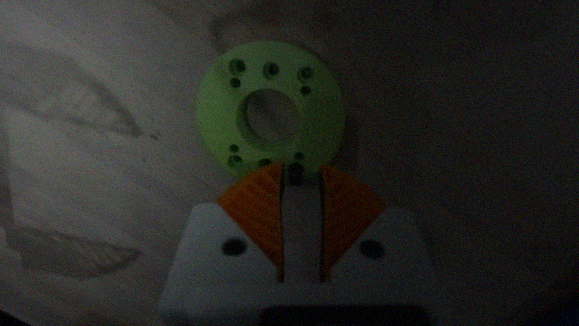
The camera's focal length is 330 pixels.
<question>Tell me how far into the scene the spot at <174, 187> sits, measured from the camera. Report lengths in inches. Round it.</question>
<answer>9</answer>
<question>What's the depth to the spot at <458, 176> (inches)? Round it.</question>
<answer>9</answer>
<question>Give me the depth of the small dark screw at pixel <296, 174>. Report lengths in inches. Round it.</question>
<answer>8</answer>
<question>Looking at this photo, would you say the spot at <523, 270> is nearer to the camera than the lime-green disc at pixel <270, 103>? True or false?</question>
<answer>False</answer>
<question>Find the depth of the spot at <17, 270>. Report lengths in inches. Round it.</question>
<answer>11</answer>
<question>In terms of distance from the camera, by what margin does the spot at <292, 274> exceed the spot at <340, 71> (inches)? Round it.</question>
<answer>2</answer>
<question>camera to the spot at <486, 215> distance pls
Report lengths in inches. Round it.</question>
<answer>9</answer>
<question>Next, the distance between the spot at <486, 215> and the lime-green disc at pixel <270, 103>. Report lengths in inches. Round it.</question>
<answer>7</answer>
